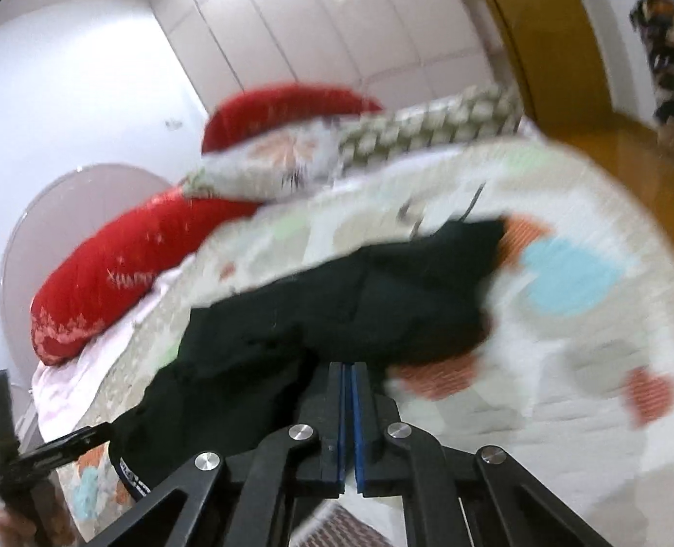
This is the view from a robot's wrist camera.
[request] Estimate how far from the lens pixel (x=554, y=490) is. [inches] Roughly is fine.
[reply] 4in.
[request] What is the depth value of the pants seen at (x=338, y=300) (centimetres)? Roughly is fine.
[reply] 29cm.
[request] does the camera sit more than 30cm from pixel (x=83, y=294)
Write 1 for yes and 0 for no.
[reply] 1
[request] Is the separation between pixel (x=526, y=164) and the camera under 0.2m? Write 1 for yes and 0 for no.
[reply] 0
